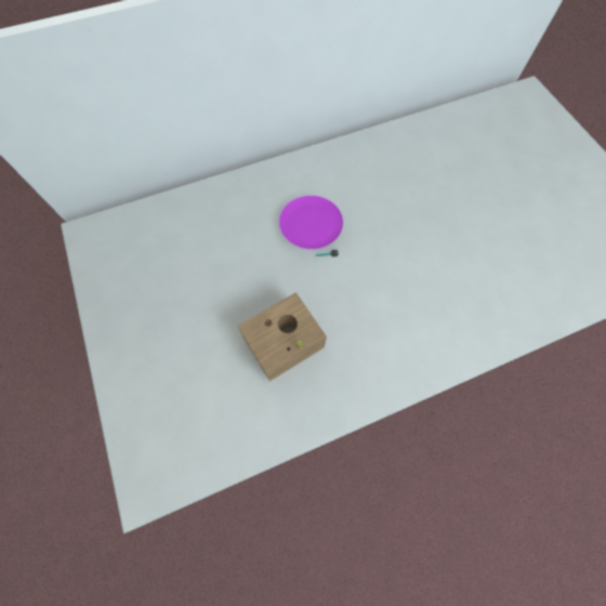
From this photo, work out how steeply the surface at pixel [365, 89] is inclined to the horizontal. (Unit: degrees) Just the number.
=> 90
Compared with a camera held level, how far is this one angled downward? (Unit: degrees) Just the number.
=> 67
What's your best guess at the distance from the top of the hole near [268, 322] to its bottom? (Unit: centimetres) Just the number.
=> 1
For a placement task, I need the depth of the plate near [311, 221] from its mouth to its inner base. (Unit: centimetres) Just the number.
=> 1
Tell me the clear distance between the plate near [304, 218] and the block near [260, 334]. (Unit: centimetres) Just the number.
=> 13
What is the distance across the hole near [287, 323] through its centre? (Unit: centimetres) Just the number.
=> 4
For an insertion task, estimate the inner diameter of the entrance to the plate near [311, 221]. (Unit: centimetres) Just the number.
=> 14
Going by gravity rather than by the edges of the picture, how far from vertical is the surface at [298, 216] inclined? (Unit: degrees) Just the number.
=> 90
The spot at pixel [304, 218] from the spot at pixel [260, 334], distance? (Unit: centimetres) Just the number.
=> 32
